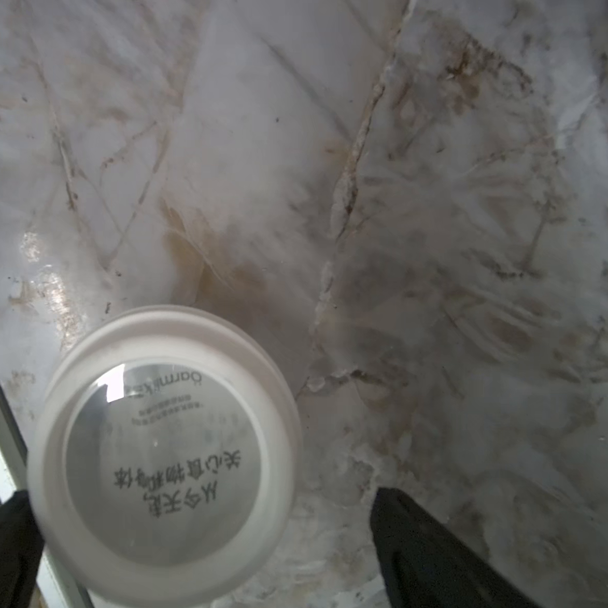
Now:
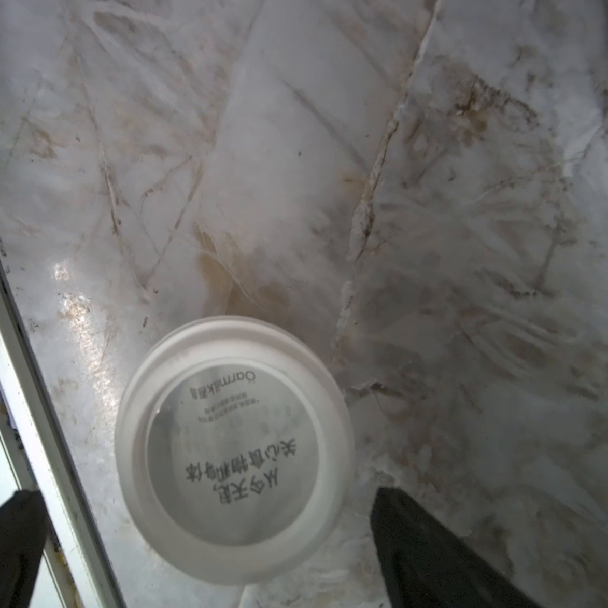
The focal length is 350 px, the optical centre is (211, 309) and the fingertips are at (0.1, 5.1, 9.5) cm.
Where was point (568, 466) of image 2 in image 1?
[547, 450]
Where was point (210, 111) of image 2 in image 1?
[177, 69]
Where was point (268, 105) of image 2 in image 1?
[242, 64]
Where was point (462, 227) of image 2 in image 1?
[449, 203]
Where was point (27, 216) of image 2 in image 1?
out of view
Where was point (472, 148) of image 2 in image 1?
[463, 116]
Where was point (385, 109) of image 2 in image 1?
[371, 70]
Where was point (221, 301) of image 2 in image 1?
[191, 285]
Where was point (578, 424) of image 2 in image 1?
[559, 408]
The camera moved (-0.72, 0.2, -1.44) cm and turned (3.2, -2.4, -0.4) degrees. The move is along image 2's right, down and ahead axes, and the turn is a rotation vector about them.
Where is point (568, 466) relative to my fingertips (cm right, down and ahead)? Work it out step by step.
Match in image 1: (547, 450)
Lens distortion: small
Without the rotation = (547, 450) rotated by (-3.2, 2.4, 0.4) degrees = (584, 483)
Parallax in y = 483 - 466 = 17 px
Pixels from centre = 483 - 309 = 174 px
Depth = (focal length × move down - pixels from centre × move ahead) / parallax = (350 × 0.2 - 174 × (-1.44)) / 17 = (70 - (-250.56)) / 17 = 320.56 / 17 = 18.9 cm
Right of the camera ≈ 19.4 cm
Down from the camera ≈ 7.9 cm
From the fingertips = (right, down, depth) - fingertips = (19.4, 7.9, 18.9) - (0.1, 5.1, 9.5) = (19.3, 2.8, 9.4) cm
Between the fingers? no
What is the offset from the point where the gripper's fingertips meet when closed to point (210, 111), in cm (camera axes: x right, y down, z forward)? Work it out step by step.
Match in image 1: (177, 69)
Lens distortion: small
Without the rotation = (177, 69) rotated by (-3.2, 2.4, 0.4) degrees = (194, 97)
Parallax in x = 194 - 210 = -16 px
Pixels from centre = 194 - 211 = -17 px
Depth = (focal length × move right - pixels from centre × move ahead) / parallax = (350 × (-0.72) - (-17) × (-1.44)) / (-16) = (-252 - 24.48) / (-16) = -276.48 / (-16) = 17.3 cm
Right of the camera ≈ 0.0 cm
Down from the camera ≈ -9.2 cm
From the fingertips = (right, down, depth) - fingertips = (0.0, -9.2, 17.3) - (0.1, 5.1, 9.5) = (-0.1, -14.3, 7.8) cm
Between the fingers? no
